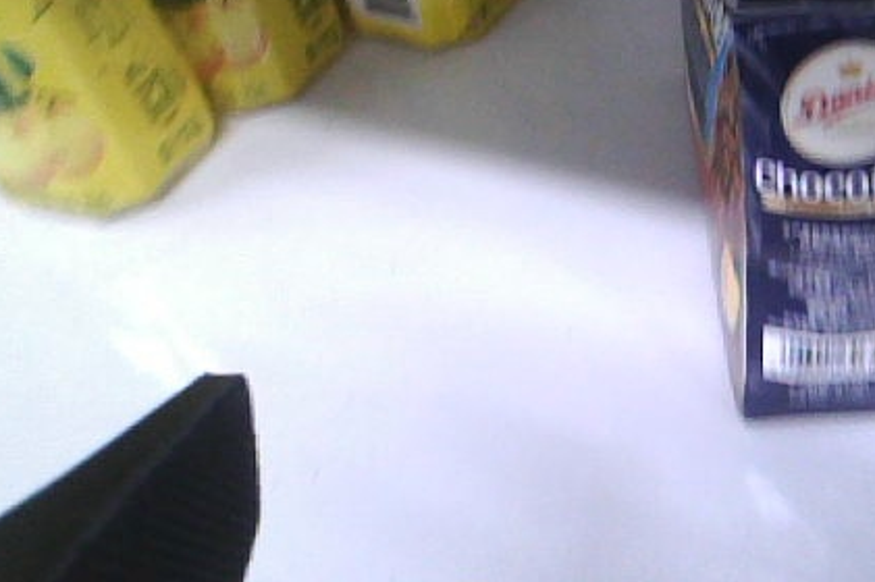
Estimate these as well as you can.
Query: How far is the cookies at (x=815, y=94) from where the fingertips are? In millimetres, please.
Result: 80
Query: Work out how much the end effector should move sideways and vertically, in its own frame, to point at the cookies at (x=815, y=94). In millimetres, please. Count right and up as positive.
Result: (39, 23)
